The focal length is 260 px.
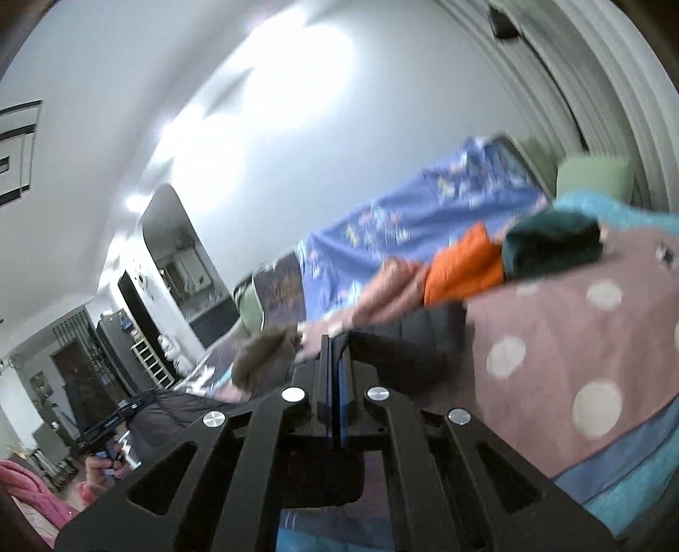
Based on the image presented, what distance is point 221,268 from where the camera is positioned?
2.310 metres

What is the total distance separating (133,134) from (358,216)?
2.185 metres

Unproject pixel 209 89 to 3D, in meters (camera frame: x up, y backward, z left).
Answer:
(1.567, -1.570, 1.045)

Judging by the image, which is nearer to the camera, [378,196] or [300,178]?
[378,196]

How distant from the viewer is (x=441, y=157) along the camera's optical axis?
1348 mm

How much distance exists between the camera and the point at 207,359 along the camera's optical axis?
1307 millimetres

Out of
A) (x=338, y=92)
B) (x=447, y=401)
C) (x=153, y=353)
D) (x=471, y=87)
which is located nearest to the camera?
(x=447, y=401)

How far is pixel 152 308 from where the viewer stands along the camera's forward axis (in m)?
3.215

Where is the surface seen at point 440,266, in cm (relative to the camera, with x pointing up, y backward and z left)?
(2.9, -59.9, -25.3)

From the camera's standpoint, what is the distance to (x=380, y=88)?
133.0cm

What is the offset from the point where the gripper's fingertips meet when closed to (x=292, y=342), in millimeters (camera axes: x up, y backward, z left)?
(-174, -718, 145)

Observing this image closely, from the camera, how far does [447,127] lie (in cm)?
127.6

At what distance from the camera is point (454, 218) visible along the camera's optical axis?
3.929 feet

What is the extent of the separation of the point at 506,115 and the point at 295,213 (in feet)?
5.206

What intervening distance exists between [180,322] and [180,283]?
3.700 ft

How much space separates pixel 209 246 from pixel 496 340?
245.9 cm

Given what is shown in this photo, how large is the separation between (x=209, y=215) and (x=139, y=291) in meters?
2.279

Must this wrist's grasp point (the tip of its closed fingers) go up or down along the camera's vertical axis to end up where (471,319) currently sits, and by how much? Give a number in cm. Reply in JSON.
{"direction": "down", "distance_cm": 4.2}

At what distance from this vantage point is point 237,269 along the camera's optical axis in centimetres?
222.0

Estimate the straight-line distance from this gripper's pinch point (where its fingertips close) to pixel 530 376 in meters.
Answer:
0.295

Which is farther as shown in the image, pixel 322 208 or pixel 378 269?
pixel 322 208

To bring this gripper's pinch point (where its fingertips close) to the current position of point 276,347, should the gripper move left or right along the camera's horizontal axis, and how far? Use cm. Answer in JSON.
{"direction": "left", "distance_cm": 19.7}

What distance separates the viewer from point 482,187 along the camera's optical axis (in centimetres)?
111.1

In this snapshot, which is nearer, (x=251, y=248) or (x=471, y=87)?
(x=471, y=87)

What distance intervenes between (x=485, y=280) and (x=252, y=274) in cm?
173.0

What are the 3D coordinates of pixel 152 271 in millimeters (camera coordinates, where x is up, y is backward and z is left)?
(106, -3015, 2535)

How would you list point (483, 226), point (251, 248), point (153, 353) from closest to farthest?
point (483, 226), point (251, 248), point (153, 353)
